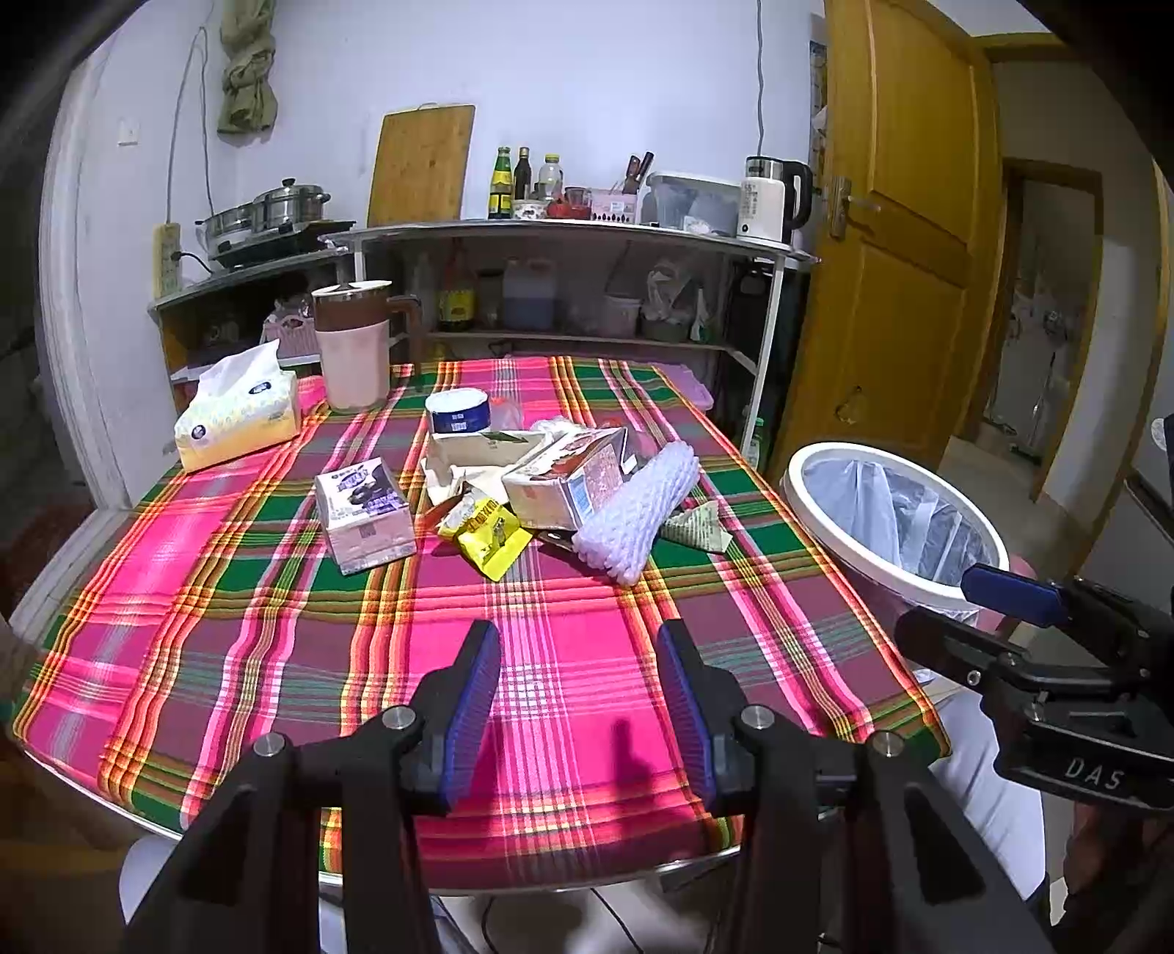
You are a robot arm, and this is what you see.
* **the small milk carton near <364, 514>-the pink kettle jug near <353, 346> closer to camera:** The small milk carton.
* **distance camera to the yellow snack wrapper near <489, 534>:** 255 millimetres.
* **farther target (the blue-and-white tub near <459, 412>, the opened cardboard box near <573, 478>):** The blue-and-white tub.
* **the plaid tablecloth near <588, 646> depth estimate:** 215 millimetres.
* **estimated depth of the tissue pack near <235, 419>:** 326 millimetres.
* **distance from camera to the folded paper scrap near <696, 527>:** 280 millimetres.
